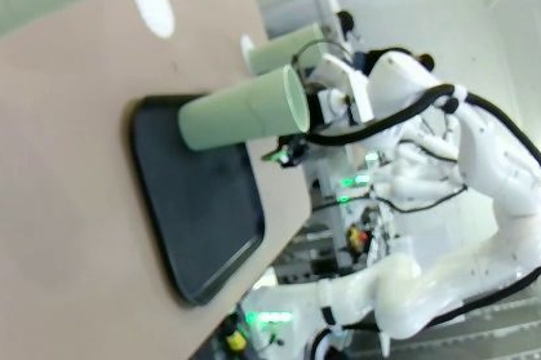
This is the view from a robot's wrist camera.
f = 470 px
Prompt: check: width of the cup at pixel [269, 105] < 13 centimeters?
1: No 2: Yes
Response: 2: Yes

Prompt: If you measured the cup at pixel [269, 105] with a tape, what would you get along its longest side?
1: 17 centimeters 2: 31 centimeters 3: 10 centimeters 4: 55 centimeters
Response: 1: 17 centimeters

